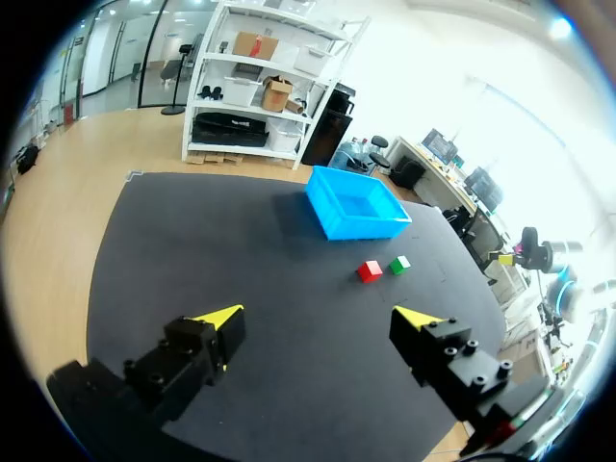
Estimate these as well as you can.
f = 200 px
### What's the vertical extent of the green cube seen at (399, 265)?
Around 29 millimetres.

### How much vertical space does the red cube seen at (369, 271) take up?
Around 28 millimetres.

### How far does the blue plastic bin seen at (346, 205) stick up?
Around 72 millimetres.

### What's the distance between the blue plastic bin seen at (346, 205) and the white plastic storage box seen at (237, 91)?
Around 1358 millimetres.

